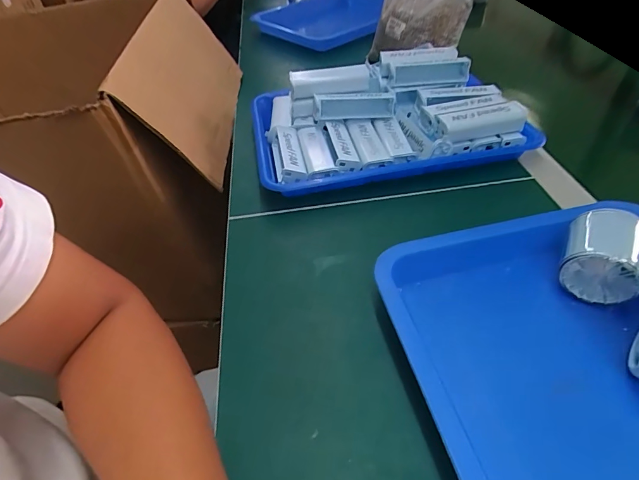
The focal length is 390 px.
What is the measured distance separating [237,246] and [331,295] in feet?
0.37

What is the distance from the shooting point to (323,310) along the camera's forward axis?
34.1cm

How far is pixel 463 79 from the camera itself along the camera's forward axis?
0.53 metres

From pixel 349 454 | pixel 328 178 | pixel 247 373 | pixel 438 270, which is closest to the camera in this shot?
pixel 349 454

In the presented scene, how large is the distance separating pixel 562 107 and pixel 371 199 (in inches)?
34.29

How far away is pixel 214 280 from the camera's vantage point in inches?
25.03

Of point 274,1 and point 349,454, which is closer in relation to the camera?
point 349,454

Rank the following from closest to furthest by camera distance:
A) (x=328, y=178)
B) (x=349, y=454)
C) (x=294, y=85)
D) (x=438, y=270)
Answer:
1. (x=349, y=454)
2. (x=438, y=270)
3. (x=328, y=178)
4. (x=294, y=85)

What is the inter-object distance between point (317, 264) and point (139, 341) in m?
0.17

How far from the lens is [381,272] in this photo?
0.33 m

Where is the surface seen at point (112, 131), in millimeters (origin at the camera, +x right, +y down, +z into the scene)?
(-212, -112, 404)

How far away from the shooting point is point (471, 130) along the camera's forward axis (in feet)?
1.49

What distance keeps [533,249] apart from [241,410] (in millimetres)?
280

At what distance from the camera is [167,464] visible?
212 millimetres

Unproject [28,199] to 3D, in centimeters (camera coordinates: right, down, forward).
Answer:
(-19.3, -2.7, 26.1)

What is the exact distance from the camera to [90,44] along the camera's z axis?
0.75 metres

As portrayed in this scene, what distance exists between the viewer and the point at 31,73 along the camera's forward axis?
0.79 m

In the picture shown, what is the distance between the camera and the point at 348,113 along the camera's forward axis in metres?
0.51

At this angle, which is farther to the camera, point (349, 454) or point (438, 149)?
point (438, 149)

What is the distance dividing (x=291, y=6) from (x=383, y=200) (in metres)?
0.89

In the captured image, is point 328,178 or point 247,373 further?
point 328,178

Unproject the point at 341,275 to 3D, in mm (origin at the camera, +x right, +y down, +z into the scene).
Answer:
(21, 33, 369)

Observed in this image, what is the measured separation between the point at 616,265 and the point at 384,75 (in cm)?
37.8
